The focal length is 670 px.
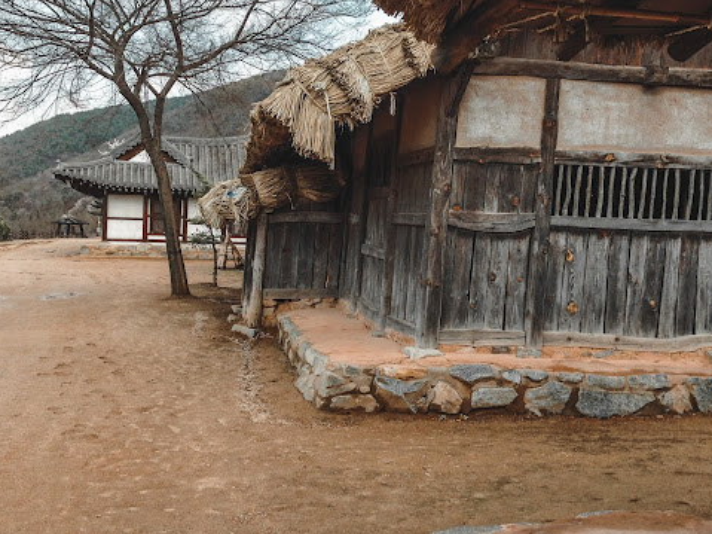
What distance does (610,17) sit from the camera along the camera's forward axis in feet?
10.9

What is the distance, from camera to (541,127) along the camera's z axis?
6.34m

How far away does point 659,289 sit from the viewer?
6.60m

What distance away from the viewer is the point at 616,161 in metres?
6.37

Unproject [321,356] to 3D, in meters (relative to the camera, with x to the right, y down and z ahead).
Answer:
(-0.32, 0.83, 6.35)

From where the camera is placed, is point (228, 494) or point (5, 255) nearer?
point (228, 494)

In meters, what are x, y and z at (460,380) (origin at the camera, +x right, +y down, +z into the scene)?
(0.92, 1.00, 6.03)

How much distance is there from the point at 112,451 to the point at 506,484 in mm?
2896

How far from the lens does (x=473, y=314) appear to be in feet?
21.2

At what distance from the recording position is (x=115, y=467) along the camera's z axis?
15.7 feet

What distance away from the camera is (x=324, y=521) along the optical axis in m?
4.07

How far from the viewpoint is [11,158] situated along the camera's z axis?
66398 millimetres

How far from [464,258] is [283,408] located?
2.21 meters

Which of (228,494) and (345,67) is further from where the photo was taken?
(345,67)

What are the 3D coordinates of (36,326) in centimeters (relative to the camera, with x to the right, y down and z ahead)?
(-469, 87, 988)

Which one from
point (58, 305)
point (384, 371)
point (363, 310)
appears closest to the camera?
point (384, 371)

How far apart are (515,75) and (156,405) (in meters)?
4.56

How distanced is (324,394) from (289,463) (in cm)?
112

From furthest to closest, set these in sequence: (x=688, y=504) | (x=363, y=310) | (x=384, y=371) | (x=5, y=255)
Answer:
(x=5, y=255) > (x=363, y=310) > (x=384, y=371) > (x=688, y=504)

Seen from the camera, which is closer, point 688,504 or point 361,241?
point 688,504

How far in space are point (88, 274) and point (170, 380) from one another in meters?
12.0

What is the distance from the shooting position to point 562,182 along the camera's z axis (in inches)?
254

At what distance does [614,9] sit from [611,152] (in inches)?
136
